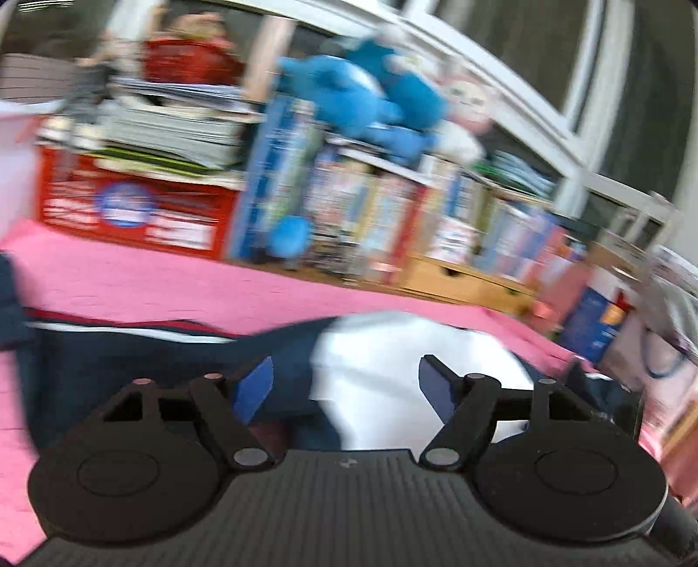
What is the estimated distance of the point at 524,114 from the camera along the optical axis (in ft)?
2.519

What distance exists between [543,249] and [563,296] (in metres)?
0.162

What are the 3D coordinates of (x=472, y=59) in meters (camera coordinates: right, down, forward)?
(0.314, -0.562, 0.640)

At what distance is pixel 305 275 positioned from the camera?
0.583m

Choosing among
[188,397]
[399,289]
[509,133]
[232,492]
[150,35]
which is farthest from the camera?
[509,133]

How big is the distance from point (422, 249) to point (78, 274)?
2.030 ft

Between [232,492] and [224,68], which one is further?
[224,68]

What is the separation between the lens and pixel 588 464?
0.046m

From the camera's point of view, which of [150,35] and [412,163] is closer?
[150,35]

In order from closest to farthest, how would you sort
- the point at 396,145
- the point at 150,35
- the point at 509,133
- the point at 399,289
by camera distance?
the point at 150,35 → the point at 396,145 → the point at 399,289 → the point at 509,133

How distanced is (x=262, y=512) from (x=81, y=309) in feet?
1.086

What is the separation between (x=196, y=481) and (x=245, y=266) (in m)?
0.496

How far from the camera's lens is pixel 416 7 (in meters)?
0.547

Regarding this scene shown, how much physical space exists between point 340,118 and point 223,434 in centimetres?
54.9

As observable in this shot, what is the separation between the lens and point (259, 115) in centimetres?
43.9

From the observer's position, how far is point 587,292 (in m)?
0.679

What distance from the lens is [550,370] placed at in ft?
1.902

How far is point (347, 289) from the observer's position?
589mm

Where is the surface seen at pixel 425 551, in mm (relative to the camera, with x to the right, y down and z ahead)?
(12, 41, 37)

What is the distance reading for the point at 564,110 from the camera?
0.789 meters

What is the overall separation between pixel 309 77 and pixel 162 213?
331mm

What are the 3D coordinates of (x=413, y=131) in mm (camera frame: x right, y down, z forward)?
(131, -302, 596)

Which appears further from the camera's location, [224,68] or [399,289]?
[399,289]
